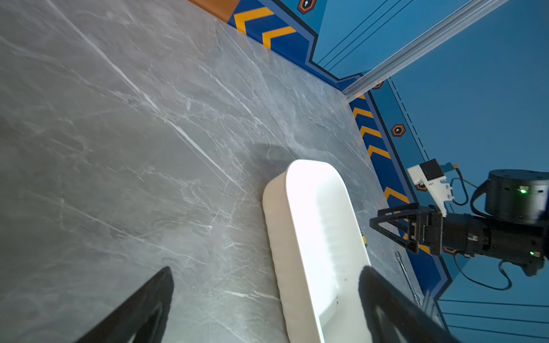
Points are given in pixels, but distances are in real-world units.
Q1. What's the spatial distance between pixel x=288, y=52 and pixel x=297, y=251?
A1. About 20.0 inches.

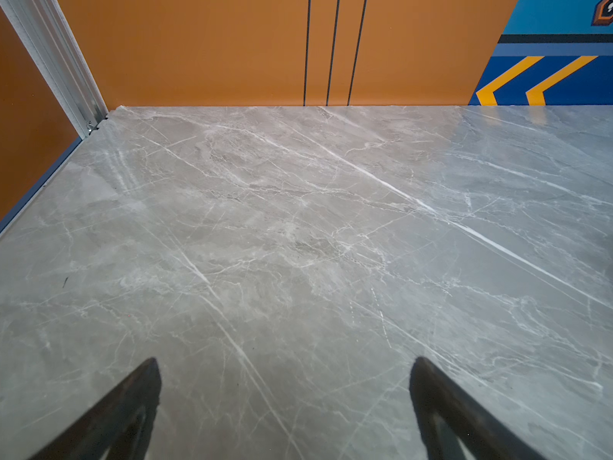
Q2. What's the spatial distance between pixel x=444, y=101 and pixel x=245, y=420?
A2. About 19.4 inches.

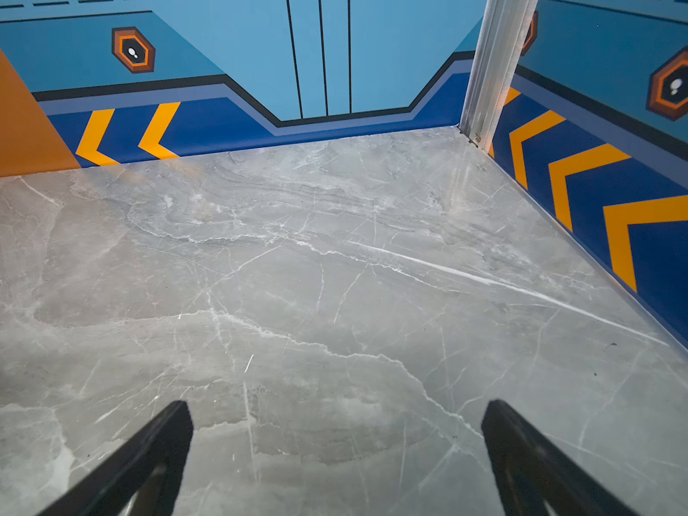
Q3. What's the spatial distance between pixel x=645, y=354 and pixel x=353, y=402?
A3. About 7.8 inches.

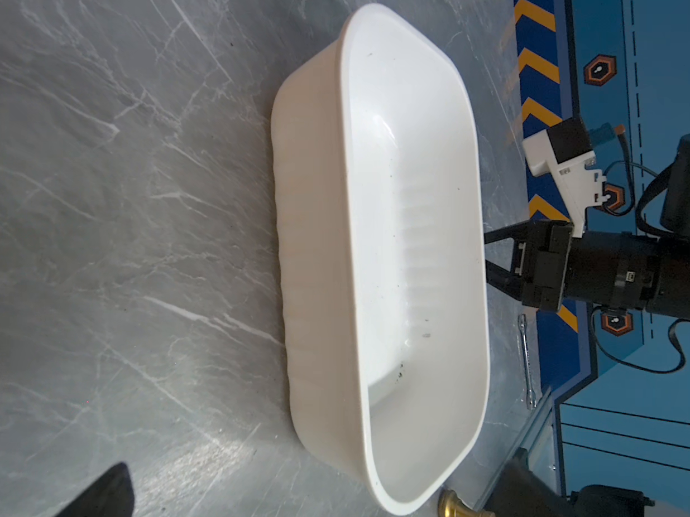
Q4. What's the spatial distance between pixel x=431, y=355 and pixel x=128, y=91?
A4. About 10.4 inches.

